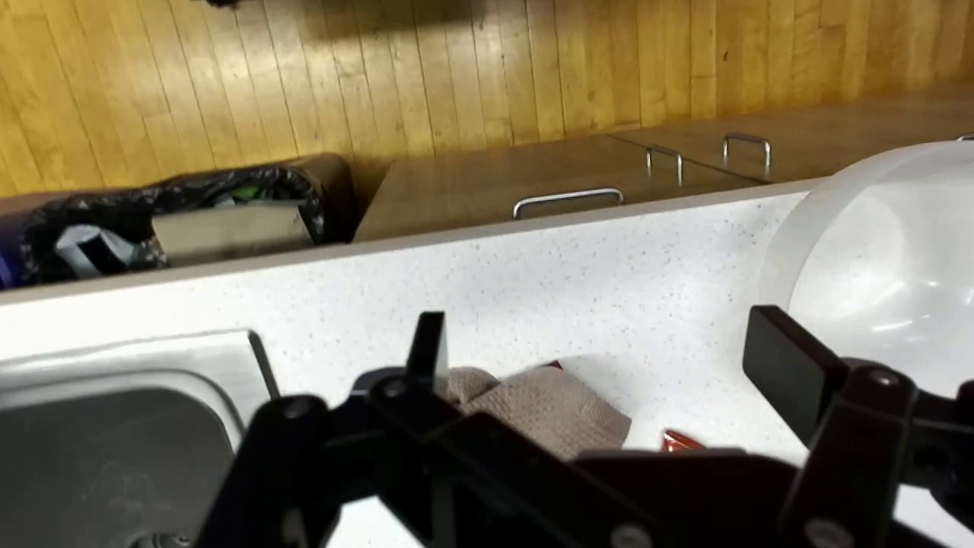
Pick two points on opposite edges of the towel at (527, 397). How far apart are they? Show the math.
Actual size ≈ 13.0 cm
Opposite edges: (463, 367), (623, 442)
Size in the image = √((623 - 463)² + (442 - 367)²) = 177 px
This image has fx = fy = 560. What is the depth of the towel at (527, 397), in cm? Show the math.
Distance from the camera = focal length × actual size / size in the image = 560 × 13.0 / 177 = 41.1 cm
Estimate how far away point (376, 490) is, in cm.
11.1
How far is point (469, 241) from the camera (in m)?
0.399
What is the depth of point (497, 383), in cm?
43.3
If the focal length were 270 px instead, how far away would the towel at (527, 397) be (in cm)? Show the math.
Distance from the camera = focal length × actual size / size in the image = 270 × 13.0 / 177 = 19.8 cm
